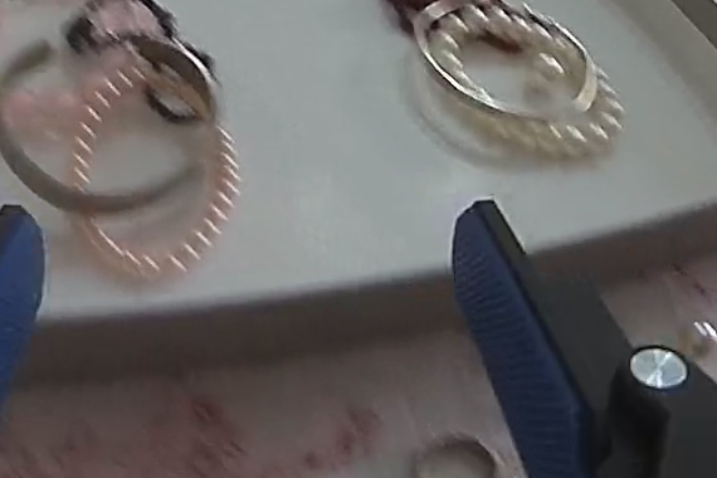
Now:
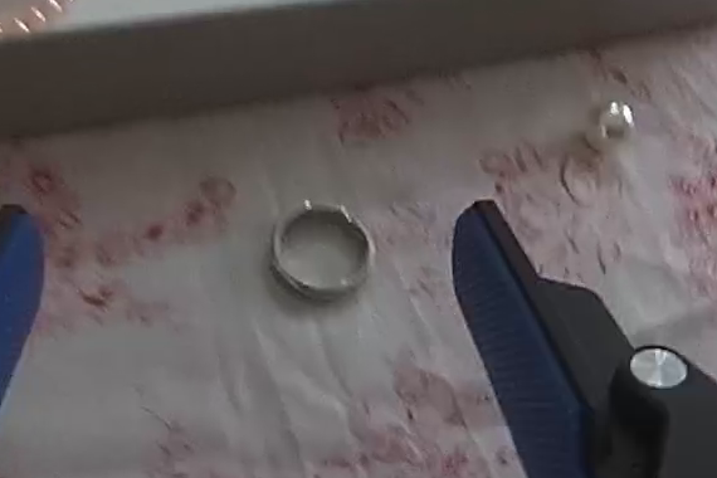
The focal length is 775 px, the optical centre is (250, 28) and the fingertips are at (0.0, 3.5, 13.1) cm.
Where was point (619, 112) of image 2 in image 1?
[704, 330]
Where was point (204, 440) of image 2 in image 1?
out of view
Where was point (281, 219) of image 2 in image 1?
[422, 446]
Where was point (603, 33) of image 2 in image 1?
[686, 249]
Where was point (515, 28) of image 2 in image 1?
[621, 263]
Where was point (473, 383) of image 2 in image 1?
out of view
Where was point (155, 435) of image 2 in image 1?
out of view
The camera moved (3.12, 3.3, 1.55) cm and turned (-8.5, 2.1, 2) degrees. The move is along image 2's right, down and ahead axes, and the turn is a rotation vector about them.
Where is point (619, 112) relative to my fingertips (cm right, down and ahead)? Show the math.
Match in image 1: (704, 330)
Lens distortion: too large to triangulate
Depth by eye ≈ 18.1 cm
Right of the camera ≈ 9.4 cm
Down from the camera ≈ 2.1 cm
From the fingertips = (right, down, depth) - fingertips = (9.4, 2.1, 18.1) - (0.0, 3.5, 13.1) = (9.4, -1.4, 5.0) cm
Between the fingers? no
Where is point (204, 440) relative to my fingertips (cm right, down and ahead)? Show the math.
Match in image 1: out of view, so can't triangulate
Depth by eye ≈ 12.8 cm
Right of the camera ≈ -0.8 cm
Down from the camera ≈ 7.6 cm
From the fingertips = (right, down, depth) - fingertips = (-0.8, 7.6, 12.8) - (0.0, 3.5, 13.1) = (-0.8, 4.1, -0.3) cm
Between the fingers? no
